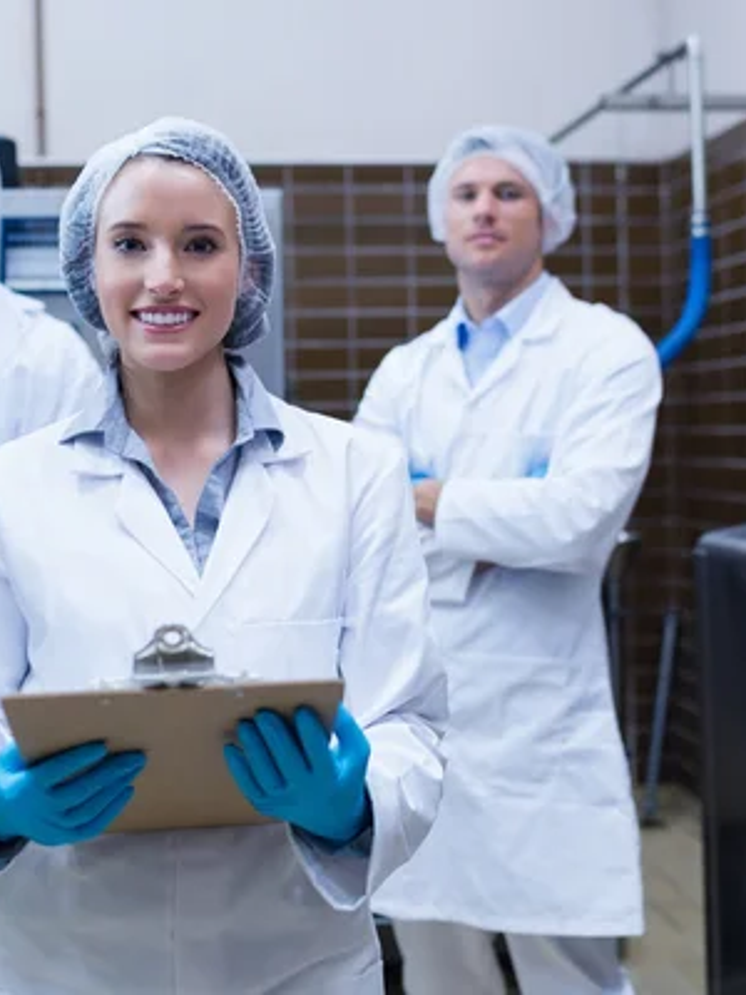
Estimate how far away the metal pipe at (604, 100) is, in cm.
310.6
